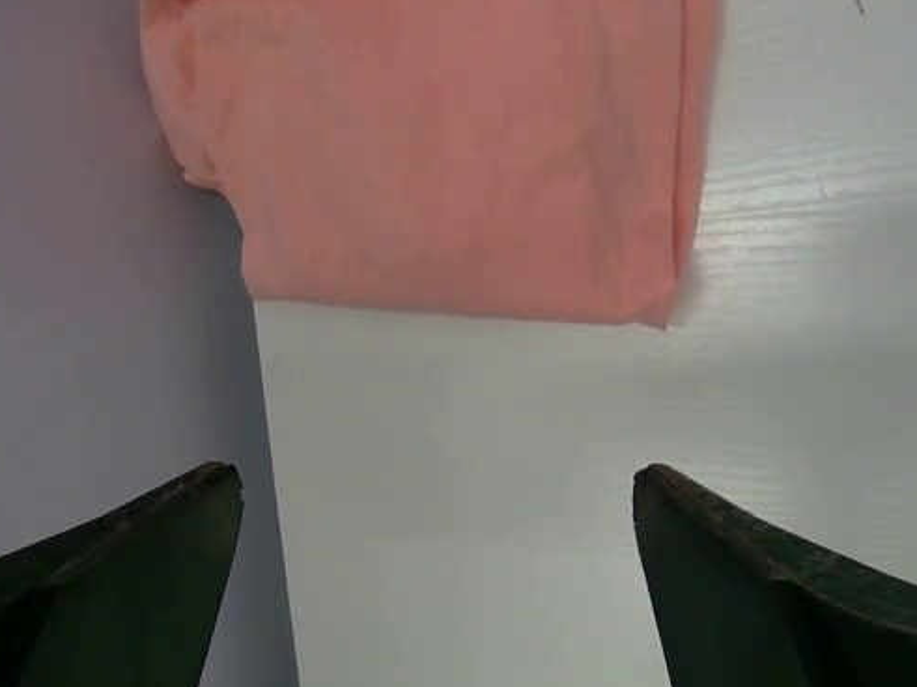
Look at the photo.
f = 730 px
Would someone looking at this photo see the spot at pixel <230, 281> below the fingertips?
No

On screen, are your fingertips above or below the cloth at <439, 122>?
Below

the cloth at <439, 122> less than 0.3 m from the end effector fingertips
Yes

